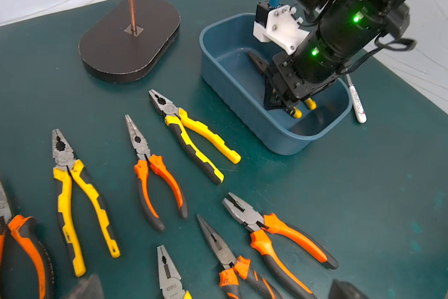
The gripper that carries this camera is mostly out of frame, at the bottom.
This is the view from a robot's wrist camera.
Input: How far off is the black-and-orange pliers near (139, 144) from the hand's fingertips?
Output: 26.2 cm.
Input: In the wrist image, what vertical offset does the blue storage box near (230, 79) have from the end effector's pointing axis?
Output: Up 2.8 cm.
Input: Advance the TCP 20 cm along its approach direction: would it remain short of the blue storage box? (yes/no)
Output: Yes.
Input: Is the blue storage box leftwards compared to the claw? (yes/no)
Output: No.
